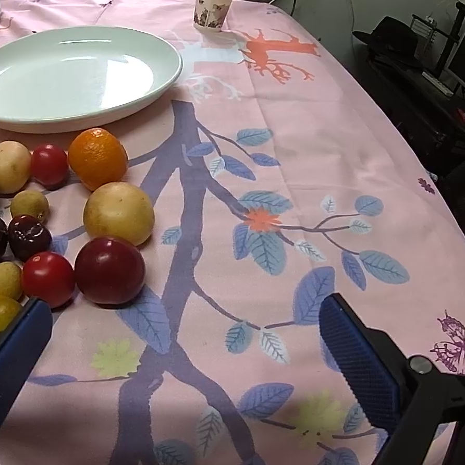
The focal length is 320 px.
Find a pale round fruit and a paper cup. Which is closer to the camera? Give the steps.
Pale round fruit: pixel (120, 210), depth ≈ 19.2 cm
Paper cup: pixel (212, 1), depth ≈ 46.7 cm
Compare the depths: 19.2 < 46.7
Closer: pale round fruit
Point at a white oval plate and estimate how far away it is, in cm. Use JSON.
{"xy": [74, 78], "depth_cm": 34.2}
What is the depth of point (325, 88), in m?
0.388
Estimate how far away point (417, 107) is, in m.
0.820
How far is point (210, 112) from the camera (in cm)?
32.7
